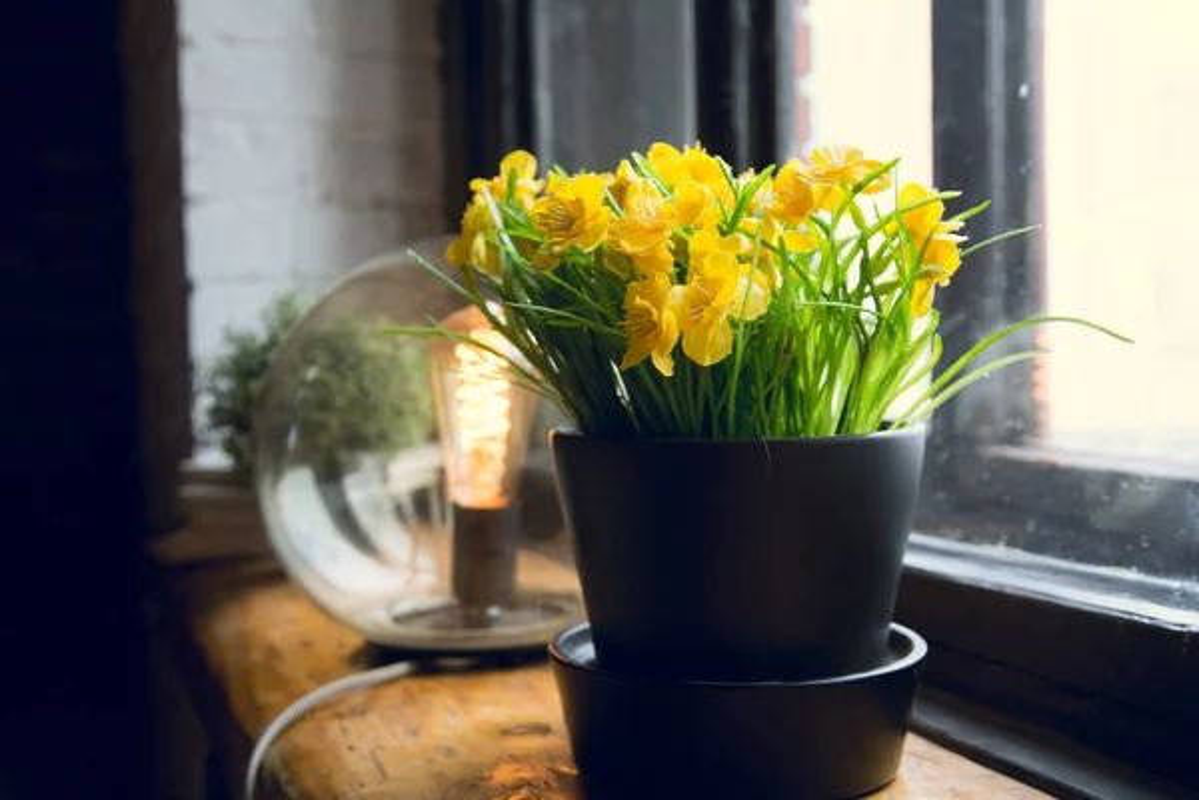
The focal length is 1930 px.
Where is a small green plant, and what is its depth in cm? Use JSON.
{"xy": [244, 379], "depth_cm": 121.4}
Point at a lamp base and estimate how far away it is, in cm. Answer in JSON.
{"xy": [478, 623], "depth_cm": 92.4}
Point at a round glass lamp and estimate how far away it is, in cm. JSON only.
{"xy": [410, 481], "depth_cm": 94.6}
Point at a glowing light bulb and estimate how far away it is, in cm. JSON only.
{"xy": [482, 461], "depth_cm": 92.4}
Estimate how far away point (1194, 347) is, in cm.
78.4
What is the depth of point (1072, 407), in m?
0.842
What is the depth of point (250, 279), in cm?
136.7
